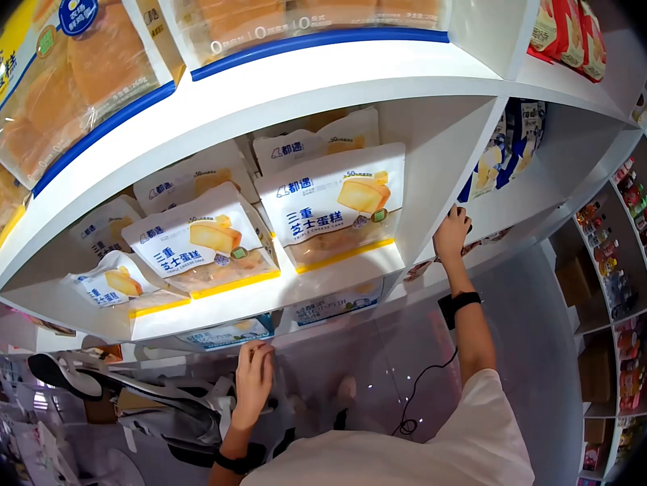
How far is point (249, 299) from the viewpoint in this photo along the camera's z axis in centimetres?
48.9

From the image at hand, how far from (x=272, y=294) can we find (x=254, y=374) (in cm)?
17.8

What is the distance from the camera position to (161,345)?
30.51 inches

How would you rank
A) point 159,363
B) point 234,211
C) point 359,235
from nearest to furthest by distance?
point 234,211 → point 359,235 → point 159,363

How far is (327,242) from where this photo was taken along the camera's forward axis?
45.7cm

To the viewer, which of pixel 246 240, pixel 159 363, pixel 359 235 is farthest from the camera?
pixel 159 363

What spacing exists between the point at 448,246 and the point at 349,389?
3.544ft

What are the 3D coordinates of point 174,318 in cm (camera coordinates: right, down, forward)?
(-34.2, 17.4, 48.0)

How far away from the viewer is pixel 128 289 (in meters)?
0.365

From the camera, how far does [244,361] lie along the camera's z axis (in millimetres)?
366

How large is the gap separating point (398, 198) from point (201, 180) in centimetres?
34.4

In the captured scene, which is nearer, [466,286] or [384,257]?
[466,286]

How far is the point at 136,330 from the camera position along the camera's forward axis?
1.532 feet

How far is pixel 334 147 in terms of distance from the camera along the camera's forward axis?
15.86 inches

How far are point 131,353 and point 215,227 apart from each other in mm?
1038

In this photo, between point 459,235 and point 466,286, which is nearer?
point 466,286

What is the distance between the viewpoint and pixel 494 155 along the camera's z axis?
45.5 centimetres

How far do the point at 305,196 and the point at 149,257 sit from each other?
0.947 ft

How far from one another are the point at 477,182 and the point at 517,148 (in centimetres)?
17.2

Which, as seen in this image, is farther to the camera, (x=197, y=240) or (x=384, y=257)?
(x=384, y=257)

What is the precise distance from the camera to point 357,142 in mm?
402

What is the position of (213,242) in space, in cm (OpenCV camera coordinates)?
(-17.9, 0.0, 38.0)

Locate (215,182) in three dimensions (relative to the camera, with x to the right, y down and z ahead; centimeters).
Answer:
(-19.2, -10.9, 40.4)
